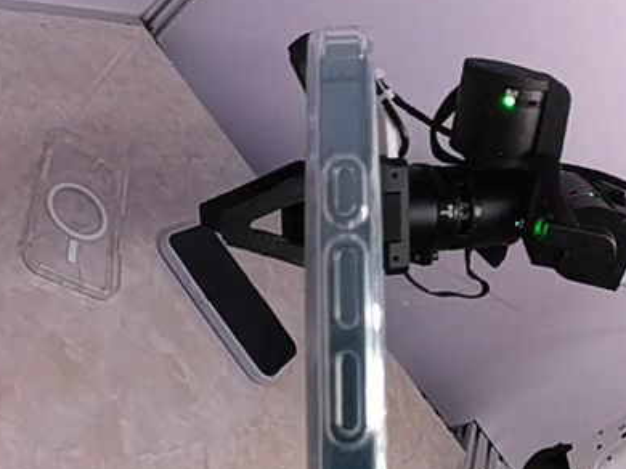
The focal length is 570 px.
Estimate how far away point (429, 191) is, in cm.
32.9
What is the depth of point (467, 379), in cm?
76.5
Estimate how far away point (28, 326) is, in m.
0.315
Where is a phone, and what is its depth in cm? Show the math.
Location: (198, 257)
Opposite edges: (179, 230), (280, 373)
Apparent span = sqrt((280 - 179)**2 + (373 - 230)**2) = 175 px
True span ~ 15.1 cm
Distance = focal length * true span / apparent span = 570 * 15.1 / 175 = 49.2 cm
